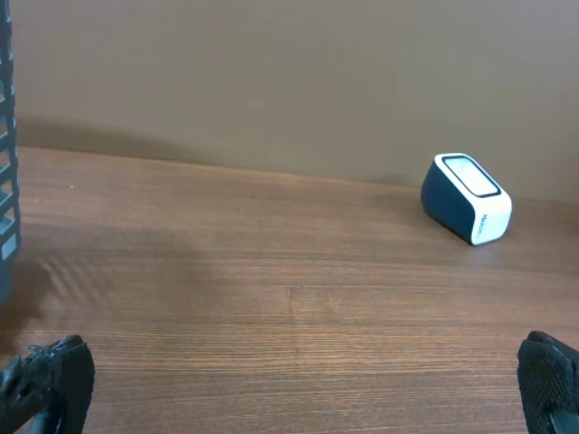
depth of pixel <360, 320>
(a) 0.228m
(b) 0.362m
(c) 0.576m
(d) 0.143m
(b) 0.362m
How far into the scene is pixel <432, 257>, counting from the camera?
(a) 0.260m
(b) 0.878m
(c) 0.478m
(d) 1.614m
(c) 0.478m
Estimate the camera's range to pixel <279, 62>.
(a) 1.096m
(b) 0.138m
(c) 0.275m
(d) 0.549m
(d) 0.549m
